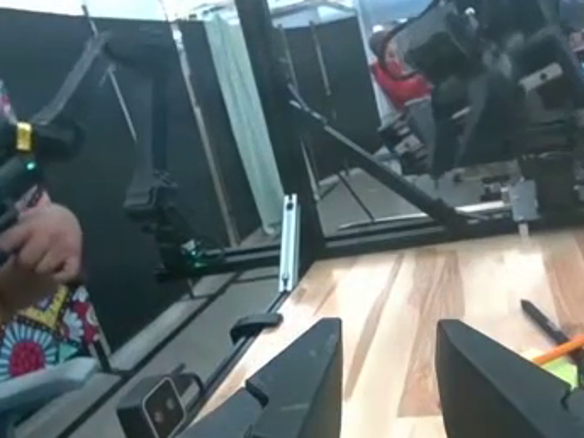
the spot at pixel (43, 34) depth value: 2.79m
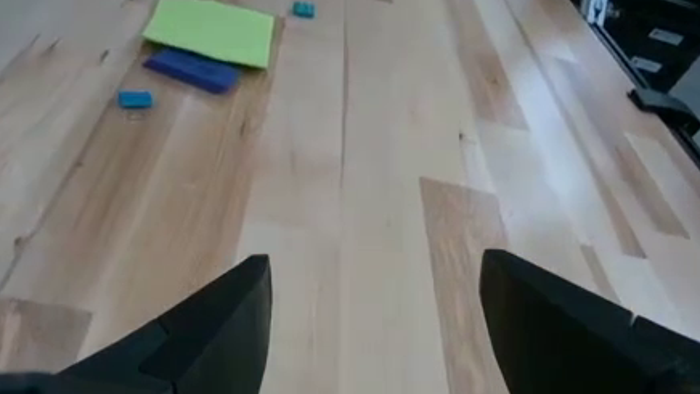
the spot at pixel (492, 79) depth value: 0.40m
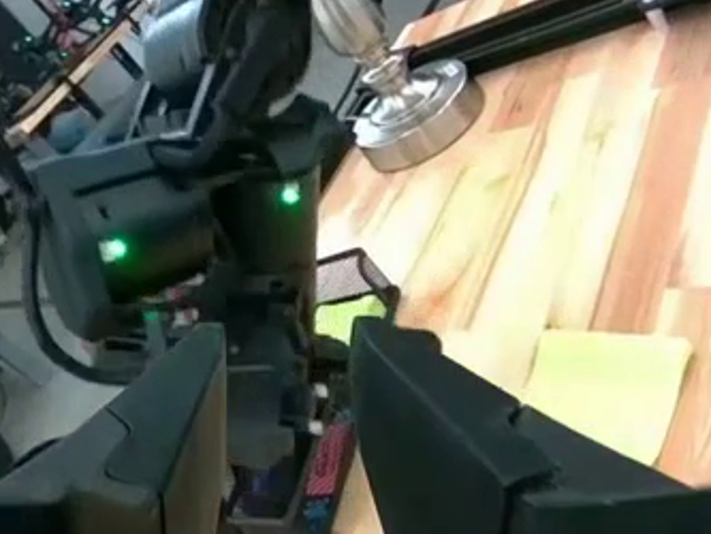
the spot at pixel (551, 432) depth value: 0.07m
